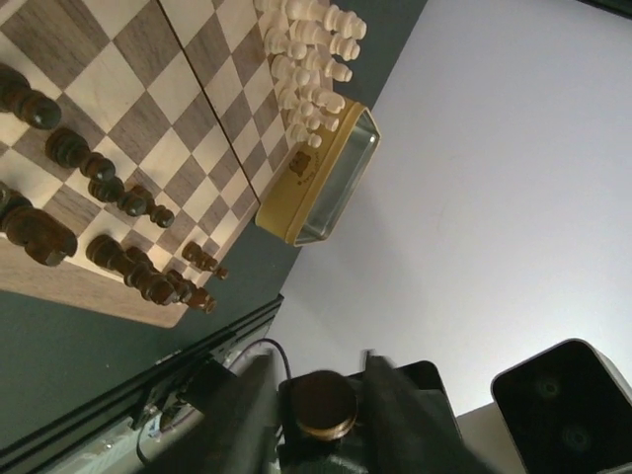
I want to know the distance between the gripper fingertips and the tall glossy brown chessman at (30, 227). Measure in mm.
around 127 mm
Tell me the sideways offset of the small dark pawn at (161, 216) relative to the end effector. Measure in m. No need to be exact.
0.09 m to the left
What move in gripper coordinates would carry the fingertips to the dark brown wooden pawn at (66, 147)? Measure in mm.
108 mm to the left / 36 mm up / 89 mm forward
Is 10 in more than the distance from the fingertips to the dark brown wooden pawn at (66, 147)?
yes
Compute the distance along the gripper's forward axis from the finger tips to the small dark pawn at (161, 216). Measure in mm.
around 126 mm
